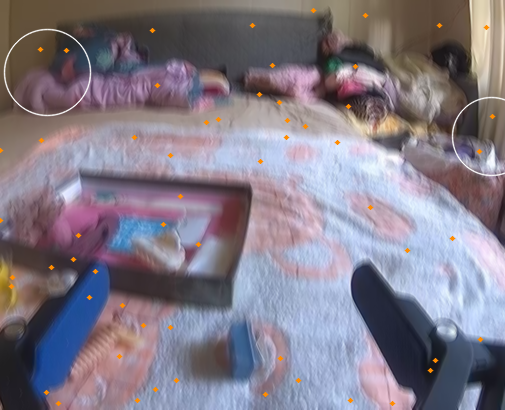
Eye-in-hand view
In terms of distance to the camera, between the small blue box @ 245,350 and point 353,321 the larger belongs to point 353,321.
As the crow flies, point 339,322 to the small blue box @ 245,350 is 10.2 centimetres.
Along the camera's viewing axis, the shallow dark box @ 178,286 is 26.9 centimetres out.
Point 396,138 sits 151.1 centimetres from the camera.
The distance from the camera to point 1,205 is 40.6 centimetres.
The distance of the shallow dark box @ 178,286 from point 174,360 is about 7.1 centimetres.
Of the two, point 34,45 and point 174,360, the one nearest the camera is point 174,360.
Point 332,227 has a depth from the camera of 42.8 centimetres.
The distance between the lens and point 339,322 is 26.7 centimetres.
